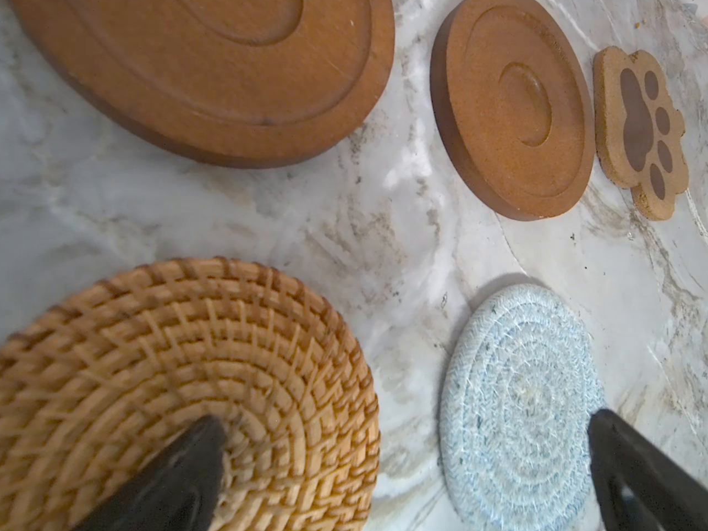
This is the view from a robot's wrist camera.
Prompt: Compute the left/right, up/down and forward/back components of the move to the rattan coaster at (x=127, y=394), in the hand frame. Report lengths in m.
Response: left: 0.066, up: 0.014, forward: 0.003

